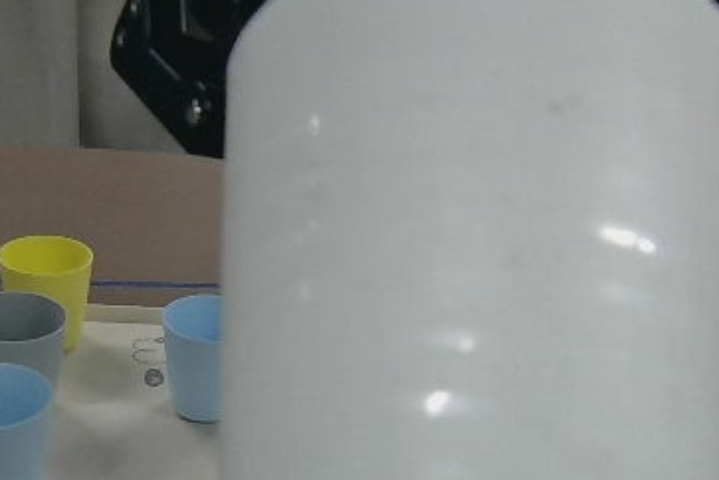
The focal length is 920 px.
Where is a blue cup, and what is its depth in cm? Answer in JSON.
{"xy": [195, 318], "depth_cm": 76.2}
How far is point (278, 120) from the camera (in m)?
0.139
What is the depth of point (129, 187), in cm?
115.5
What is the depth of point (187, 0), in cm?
25.1
